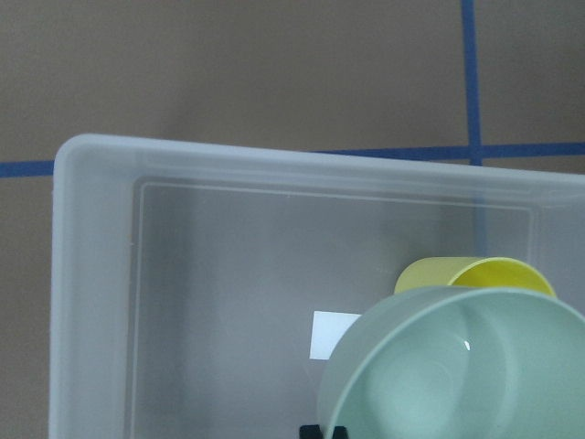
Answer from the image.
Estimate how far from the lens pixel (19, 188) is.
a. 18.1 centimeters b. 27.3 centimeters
b
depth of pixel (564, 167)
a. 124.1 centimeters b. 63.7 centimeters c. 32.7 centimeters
c
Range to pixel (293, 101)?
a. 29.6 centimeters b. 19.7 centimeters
a
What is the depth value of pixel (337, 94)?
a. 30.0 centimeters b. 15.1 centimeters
a
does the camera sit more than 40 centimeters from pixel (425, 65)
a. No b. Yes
a
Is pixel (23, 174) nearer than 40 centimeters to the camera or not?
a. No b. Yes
b
